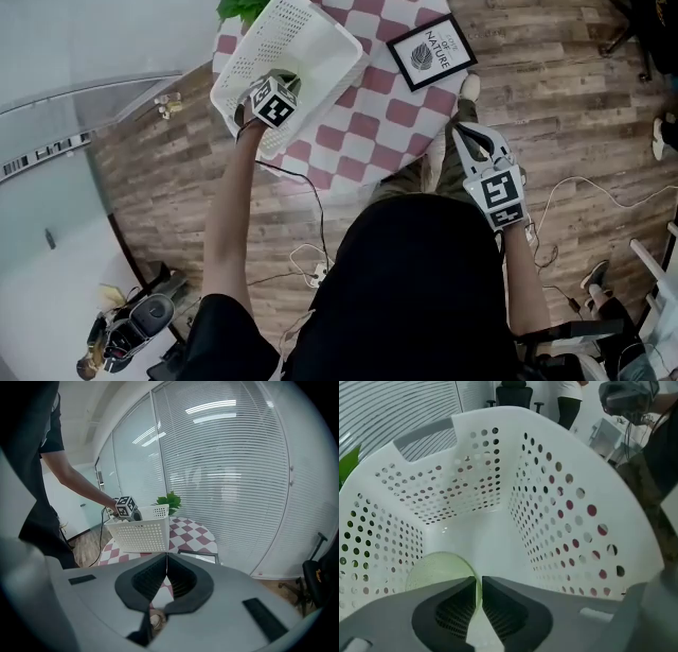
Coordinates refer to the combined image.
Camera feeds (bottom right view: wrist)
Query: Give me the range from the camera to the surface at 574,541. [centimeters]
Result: Around 10.2 cm
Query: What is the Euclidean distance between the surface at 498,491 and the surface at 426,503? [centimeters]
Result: Around 14.8 cm
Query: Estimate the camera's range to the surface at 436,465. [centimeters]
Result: Around 13.3 cm
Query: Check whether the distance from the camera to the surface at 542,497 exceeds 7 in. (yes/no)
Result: No
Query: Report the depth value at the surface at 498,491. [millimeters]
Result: Around 230 mm
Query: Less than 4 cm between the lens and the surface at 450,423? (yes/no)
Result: No
